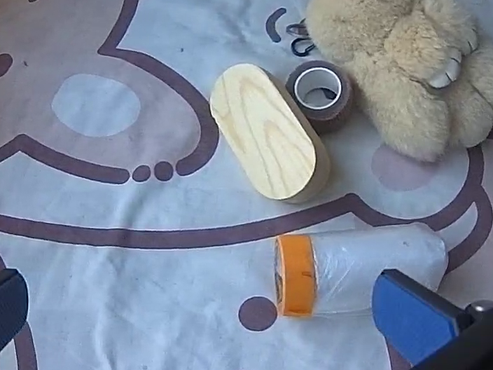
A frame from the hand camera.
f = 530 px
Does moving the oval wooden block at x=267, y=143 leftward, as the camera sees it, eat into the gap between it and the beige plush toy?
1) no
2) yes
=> 1
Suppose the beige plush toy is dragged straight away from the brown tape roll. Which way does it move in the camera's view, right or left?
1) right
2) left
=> 1
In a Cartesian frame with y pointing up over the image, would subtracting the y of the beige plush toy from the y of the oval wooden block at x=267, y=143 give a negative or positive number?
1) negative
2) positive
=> 1
